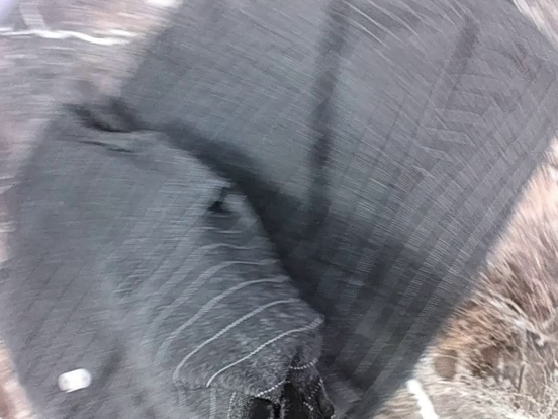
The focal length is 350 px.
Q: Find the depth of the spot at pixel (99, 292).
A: 19.1 cm
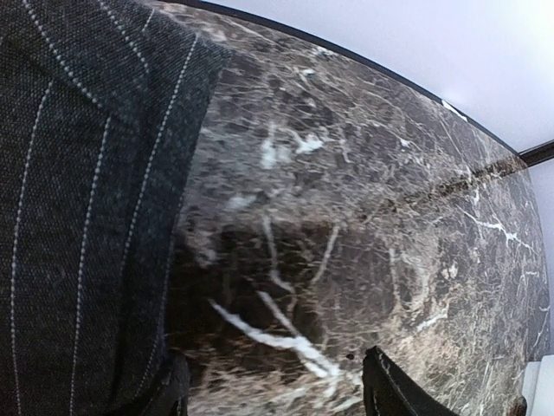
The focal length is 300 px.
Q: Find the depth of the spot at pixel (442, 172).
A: 23.1 cm
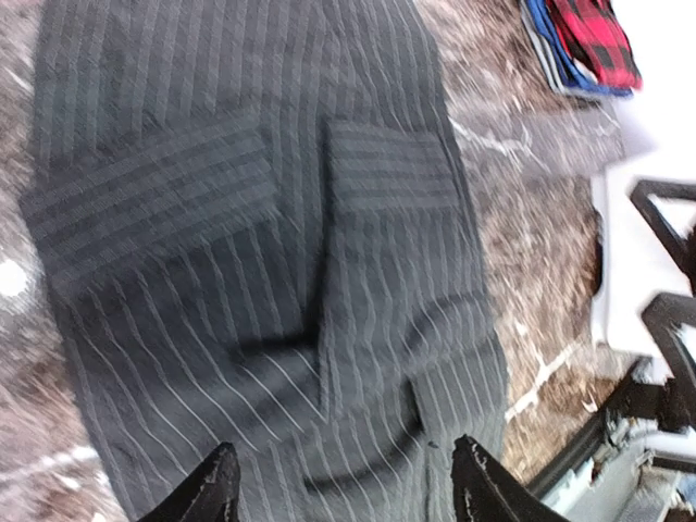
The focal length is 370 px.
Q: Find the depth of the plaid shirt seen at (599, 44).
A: 31.4 cm
